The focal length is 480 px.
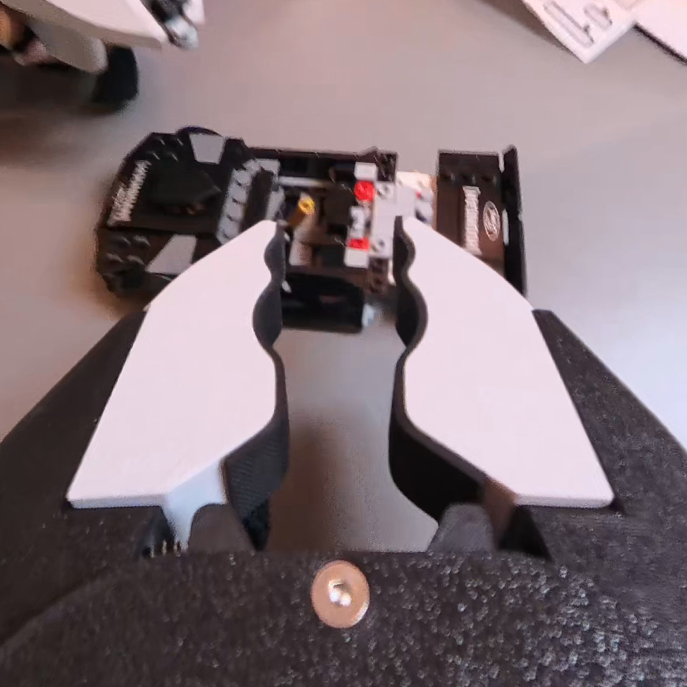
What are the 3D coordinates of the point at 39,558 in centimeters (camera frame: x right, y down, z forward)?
(-3.5, 2.4, 6.2)

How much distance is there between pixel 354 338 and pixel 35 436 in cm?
12.8

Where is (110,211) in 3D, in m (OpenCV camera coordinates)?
(-0.090, -0.053, 0.180)

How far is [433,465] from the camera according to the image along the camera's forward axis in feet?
0.241

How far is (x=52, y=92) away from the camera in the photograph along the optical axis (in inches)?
9.29

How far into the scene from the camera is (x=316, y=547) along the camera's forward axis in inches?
6.76

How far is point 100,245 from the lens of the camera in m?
0.179

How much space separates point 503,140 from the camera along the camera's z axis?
215 mm

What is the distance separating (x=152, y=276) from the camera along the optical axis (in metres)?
0.176

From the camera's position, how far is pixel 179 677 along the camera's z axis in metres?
0.050

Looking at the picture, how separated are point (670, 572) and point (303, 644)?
42mm

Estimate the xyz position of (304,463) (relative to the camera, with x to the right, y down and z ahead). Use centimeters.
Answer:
(-1.4, 3.9, 17.9)

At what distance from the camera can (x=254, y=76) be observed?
23.4 cm

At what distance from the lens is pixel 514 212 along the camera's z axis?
17.0 centimetres
